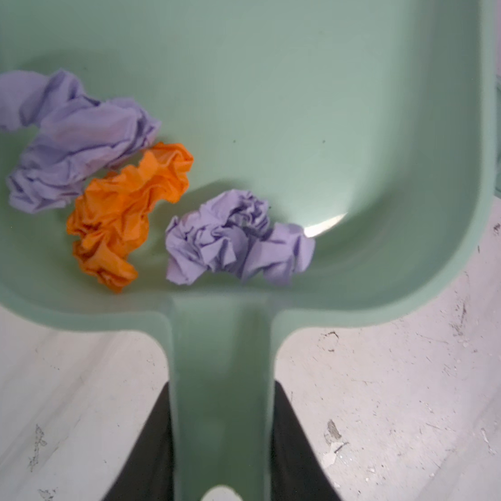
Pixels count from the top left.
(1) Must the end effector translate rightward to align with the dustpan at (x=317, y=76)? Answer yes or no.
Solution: Yes.
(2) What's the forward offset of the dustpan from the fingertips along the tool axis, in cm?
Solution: 4.4 centimeters.
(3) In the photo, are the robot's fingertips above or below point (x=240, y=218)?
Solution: Below.
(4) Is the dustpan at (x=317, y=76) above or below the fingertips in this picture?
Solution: Above.
